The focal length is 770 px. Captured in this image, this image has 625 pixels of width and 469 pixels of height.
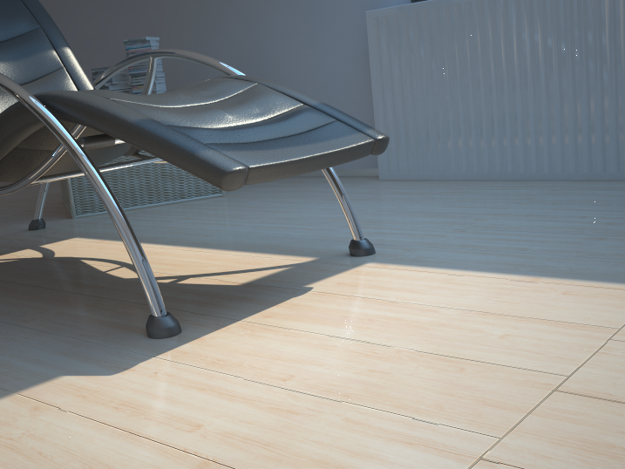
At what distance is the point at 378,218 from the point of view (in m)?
2.78

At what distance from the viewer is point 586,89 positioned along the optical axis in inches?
121

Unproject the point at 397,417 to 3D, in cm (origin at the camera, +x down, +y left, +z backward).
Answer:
(27, -13, -117)

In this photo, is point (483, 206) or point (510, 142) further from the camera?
point (510, 142)

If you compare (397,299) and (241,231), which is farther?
(241,231)

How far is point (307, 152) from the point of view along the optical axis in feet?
5.88

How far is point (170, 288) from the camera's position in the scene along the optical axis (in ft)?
6.75

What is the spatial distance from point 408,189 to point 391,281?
4.94 ft

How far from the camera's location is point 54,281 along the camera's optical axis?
89.8 inches

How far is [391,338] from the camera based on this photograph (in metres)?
1.51

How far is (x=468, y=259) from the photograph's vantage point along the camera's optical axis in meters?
2.07

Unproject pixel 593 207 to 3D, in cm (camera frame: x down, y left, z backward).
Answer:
(-9, -92, -260)

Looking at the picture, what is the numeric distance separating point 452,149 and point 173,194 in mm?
1318

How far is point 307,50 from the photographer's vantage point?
4.01m

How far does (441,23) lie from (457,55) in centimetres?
15

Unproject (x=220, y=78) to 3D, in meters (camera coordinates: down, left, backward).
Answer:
(-0.45, 0.27, -2.24)

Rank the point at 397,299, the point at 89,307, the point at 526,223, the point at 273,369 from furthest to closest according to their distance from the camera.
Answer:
1. the point at 526,223
2. the point at 89,307
3. the point at 397,299
4. the point at 273,369

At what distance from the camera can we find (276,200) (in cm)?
344

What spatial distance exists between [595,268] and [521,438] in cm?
90

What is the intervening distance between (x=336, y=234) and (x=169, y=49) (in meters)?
0.83

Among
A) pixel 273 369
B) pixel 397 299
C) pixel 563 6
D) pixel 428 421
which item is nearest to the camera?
pixel 428 421

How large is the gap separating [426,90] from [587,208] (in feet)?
3.72

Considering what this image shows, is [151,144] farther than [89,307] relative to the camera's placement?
No
